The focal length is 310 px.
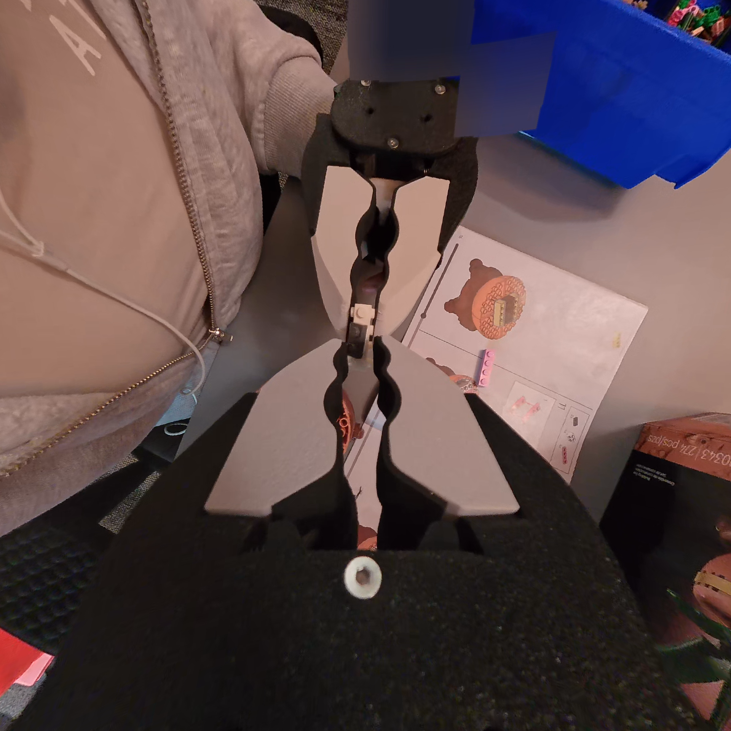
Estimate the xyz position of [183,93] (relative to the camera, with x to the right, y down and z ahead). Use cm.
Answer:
(-9.6, -14.4, 16.2)

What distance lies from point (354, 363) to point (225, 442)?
0.081m

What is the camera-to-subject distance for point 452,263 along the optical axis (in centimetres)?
27.0

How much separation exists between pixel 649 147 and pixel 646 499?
0.830 feet

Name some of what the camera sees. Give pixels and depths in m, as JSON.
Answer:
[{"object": "pink plate", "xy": [487, 367], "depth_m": 0.263}, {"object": "white brick", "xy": [363, 313], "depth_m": 0.144}, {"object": "open instruction booklet", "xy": [554, 356], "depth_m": 0.266}]

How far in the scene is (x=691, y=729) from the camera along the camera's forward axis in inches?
1.53

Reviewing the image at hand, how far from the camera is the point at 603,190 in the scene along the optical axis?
0.262 m

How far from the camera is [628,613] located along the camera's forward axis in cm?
4.9

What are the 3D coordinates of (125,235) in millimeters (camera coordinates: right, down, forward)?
(-121, -66, 155)

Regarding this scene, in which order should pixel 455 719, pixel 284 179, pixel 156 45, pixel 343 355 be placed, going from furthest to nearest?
pixel 284 179, pixel 156 45, pixel 343 355, pixel 455 719

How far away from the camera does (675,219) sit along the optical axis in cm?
25.9

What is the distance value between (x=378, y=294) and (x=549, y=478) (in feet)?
0.345

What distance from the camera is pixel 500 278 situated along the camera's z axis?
0.268m

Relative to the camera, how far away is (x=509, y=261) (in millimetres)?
268

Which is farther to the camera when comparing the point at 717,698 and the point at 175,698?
the point at 717,698

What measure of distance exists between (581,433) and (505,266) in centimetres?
15.9

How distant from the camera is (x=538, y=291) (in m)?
0.266

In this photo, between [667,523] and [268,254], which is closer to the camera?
[667,523]
